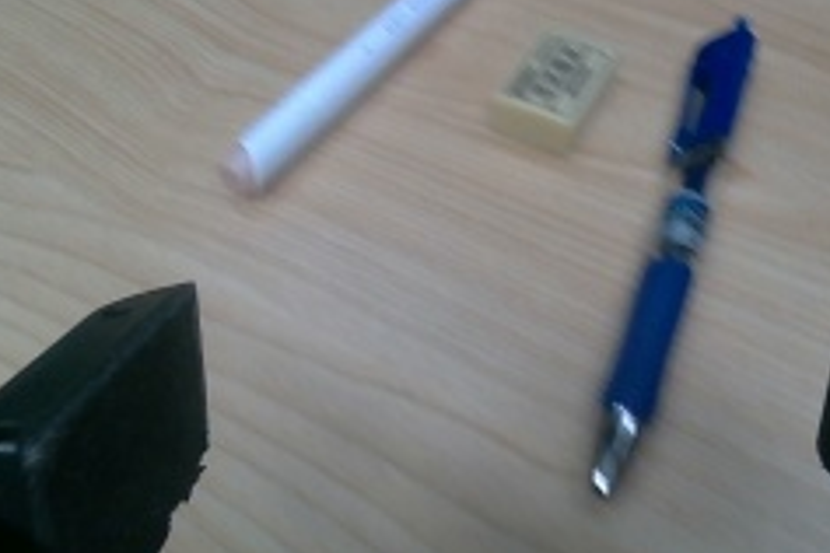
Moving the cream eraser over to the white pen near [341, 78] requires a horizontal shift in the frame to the left.
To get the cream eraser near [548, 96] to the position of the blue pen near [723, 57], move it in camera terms 0.05 m to the right, 0.01 m up and 0.01 m forward.
